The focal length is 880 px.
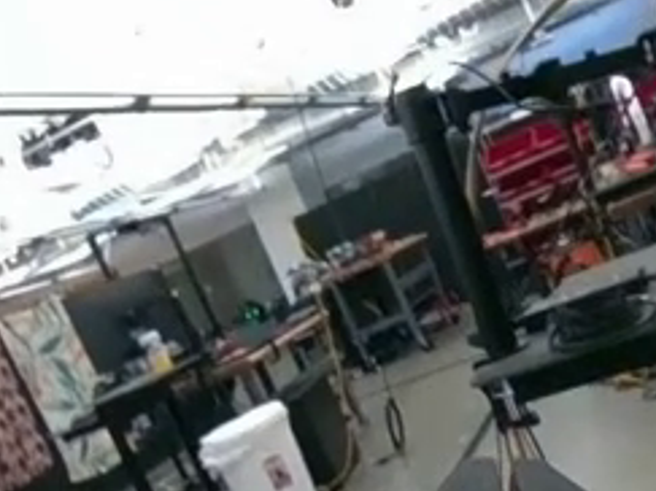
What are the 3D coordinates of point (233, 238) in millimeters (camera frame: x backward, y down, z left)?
(-5585, -30, 570)

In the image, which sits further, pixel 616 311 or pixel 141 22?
pixel 141 22

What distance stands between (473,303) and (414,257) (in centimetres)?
446.9

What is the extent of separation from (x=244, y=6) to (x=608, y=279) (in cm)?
455.7

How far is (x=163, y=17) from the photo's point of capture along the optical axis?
5.356 metres

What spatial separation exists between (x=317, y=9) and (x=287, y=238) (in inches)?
55.82

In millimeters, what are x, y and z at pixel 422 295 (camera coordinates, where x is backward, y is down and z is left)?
(-5679, 330, -627)

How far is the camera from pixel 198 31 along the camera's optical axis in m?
5.460

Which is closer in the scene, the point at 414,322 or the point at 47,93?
the point at 47,93

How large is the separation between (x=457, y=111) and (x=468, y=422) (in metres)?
3.701

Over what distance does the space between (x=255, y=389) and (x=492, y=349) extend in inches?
155.90

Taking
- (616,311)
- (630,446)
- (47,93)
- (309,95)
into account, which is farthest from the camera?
(309,95)

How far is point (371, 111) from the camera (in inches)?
226.38

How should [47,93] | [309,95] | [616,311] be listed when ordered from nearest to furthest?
[616,311]
[47,93]
[309,95]

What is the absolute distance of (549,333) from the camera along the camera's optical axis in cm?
118.7

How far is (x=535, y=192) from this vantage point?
5520 millimetres

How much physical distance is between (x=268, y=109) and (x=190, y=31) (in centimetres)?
64.1

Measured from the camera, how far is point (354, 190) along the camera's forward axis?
5637mm

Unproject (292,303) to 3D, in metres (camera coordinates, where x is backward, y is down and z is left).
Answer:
(-5.560, 0.373, 0.206)

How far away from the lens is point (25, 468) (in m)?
5.493

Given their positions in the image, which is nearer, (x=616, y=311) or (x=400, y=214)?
(x=616, y=311)

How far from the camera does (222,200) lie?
5653mm

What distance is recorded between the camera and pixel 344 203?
5631mm
